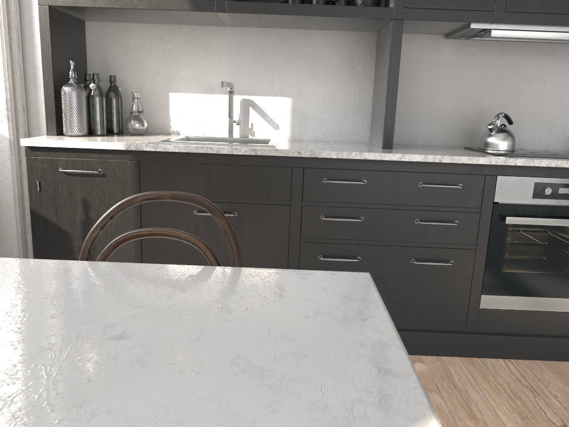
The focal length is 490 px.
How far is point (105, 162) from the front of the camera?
217 centimetres

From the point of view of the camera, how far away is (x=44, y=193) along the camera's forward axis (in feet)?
7.24

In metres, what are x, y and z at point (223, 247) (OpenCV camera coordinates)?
(-0.28, 0.14, 2.25)

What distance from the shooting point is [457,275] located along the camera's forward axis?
2266mm

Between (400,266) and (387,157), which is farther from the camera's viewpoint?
(400,266)

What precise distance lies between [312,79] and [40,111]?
1510 mm

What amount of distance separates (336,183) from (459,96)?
103 centimetres

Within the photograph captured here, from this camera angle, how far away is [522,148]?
2.74 metres

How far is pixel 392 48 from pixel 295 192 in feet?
2.60

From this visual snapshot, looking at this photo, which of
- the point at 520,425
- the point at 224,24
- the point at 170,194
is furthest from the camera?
the point at 224,24

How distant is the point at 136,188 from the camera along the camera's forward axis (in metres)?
2.19

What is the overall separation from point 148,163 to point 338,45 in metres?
1.21

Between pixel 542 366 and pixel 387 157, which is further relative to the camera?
pixel 542 366

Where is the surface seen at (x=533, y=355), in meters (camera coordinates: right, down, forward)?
(1.18, 0.65, 2.33)

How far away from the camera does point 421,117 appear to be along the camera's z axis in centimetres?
271

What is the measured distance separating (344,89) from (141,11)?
1093 millimetres

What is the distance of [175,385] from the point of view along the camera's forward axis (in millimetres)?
621

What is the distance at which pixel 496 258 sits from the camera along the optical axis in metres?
2.25

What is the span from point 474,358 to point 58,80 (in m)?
2.37

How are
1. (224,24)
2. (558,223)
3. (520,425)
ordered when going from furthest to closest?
(224,24) > (558,223) > (520,425)

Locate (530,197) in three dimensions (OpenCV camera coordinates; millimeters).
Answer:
(1091, -91, 2182)

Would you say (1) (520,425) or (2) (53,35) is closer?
(1) (520,425)

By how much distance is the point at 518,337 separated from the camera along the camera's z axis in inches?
91.1
